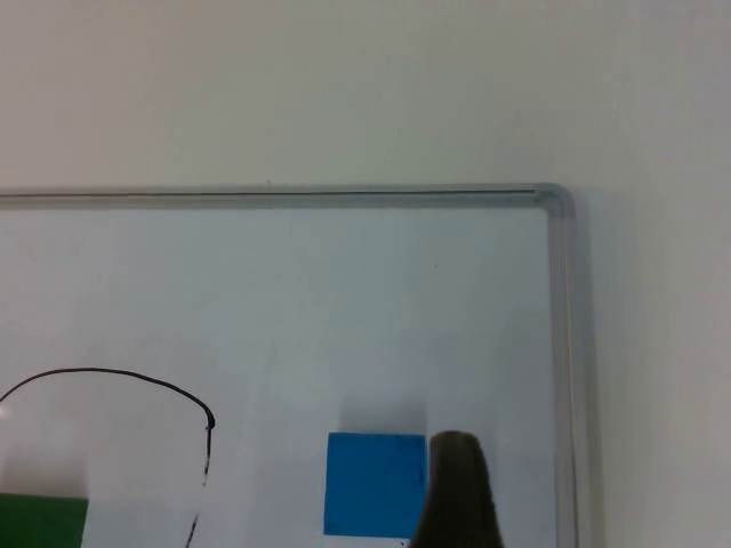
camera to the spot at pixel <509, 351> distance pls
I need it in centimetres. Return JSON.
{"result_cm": 41}
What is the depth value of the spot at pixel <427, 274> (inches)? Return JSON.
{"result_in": 17}
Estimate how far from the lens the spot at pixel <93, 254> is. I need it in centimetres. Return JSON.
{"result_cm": 47}
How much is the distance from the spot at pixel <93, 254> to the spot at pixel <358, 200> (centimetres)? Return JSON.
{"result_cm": 18}
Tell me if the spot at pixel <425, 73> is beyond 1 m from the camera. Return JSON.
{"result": false}
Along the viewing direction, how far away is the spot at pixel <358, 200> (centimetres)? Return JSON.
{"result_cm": 46}
